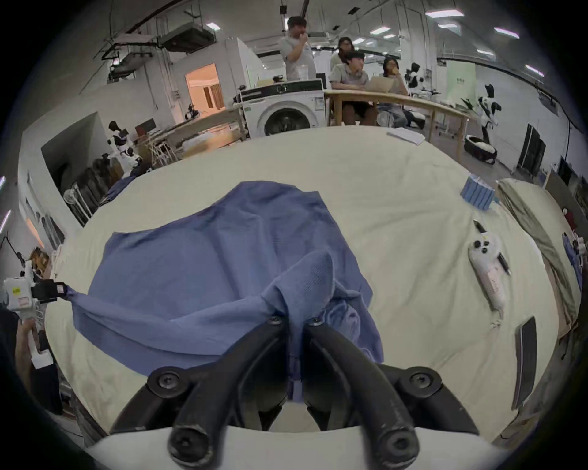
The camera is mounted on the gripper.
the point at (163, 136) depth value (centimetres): 107
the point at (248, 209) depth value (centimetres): 30
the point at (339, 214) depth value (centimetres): 30
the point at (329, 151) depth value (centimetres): 51
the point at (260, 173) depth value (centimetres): 46
